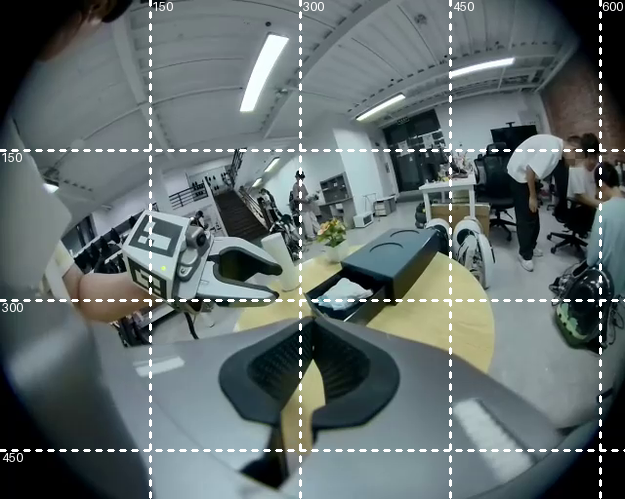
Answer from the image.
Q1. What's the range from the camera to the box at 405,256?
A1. Somewhere near 0.28 m.

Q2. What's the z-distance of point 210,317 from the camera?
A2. It's roughly 1.52 m from the lens.

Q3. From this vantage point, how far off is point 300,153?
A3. That's 3.88 m.

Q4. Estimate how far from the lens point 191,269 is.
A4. Around 0.14 m.

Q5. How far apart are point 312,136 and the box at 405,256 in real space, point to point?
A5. Roughly 4.25 m in a straight line.

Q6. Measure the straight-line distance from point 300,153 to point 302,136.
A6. Best guess: 0.50 m.

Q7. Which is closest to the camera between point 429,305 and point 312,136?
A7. Point 429,305, it seems.

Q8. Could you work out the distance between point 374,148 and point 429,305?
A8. 5.03 m

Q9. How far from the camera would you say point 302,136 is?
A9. Close to 3.47 m.

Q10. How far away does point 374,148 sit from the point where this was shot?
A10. Somewhere near 3.83 m.

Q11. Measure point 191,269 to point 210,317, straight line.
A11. Just about 2.01 m.

